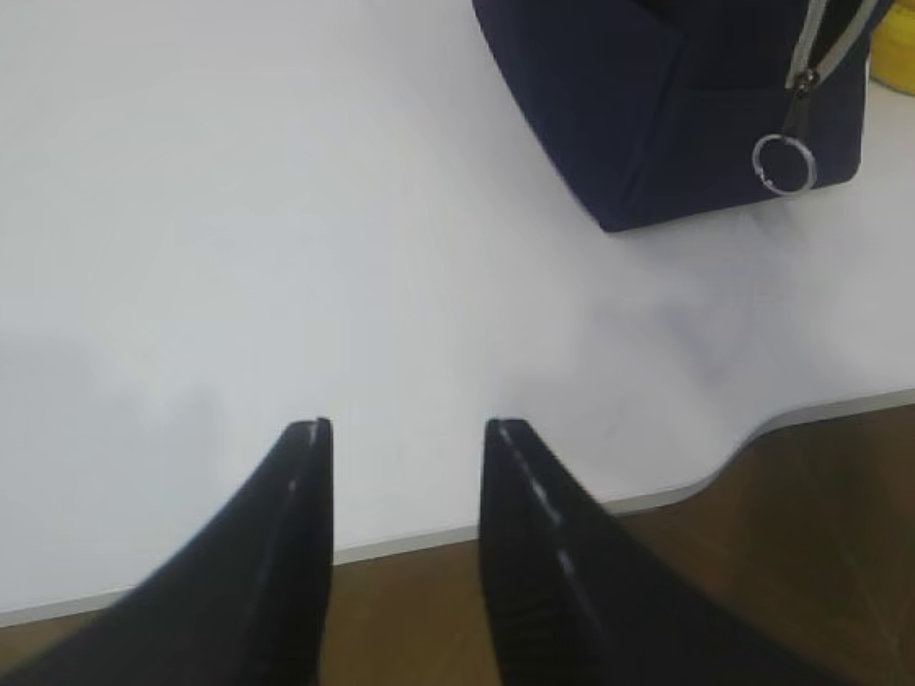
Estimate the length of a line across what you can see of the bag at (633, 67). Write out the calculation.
Physical span ≈ 19.1 cm
Edge pixels: (499, 67), (866, 67)
Span in pixels = 866 - 499 = 367 px
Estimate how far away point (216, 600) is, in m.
0.07
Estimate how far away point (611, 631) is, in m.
0.07
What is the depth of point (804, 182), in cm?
37.8
